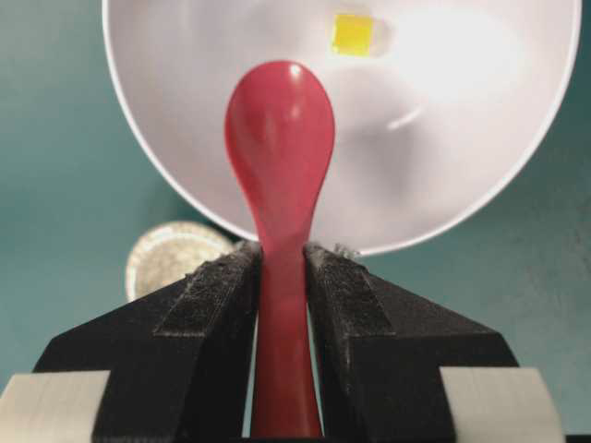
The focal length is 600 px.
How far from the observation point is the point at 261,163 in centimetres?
17.5

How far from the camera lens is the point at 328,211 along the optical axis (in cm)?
21.9

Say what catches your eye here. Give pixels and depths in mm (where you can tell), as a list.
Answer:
- bowl (462, 138): 211 mm
- block (353, 34): 220 mm
- spoon (279, 129)

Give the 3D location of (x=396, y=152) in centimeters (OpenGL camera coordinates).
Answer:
(4.0, 2.9, -22.7)

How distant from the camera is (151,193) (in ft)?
0.956

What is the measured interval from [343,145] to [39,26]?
14.8 centimetres

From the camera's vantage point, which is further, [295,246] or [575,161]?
[575,161]

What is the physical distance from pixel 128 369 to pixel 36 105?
239mm

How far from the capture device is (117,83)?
0.648 feet

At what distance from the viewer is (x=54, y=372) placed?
3.10 inches

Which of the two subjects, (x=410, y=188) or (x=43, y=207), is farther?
(x=43, y=207)

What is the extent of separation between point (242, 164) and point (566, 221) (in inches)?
6.38

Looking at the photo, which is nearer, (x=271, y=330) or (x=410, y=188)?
(x=271, y=330)

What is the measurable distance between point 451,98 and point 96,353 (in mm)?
175

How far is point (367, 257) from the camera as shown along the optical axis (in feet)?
0.931

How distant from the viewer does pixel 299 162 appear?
17.4cm

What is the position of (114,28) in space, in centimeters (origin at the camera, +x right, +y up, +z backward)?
(-5.8, 6.6, -19.5)

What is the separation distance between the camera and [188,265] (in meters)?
0.282
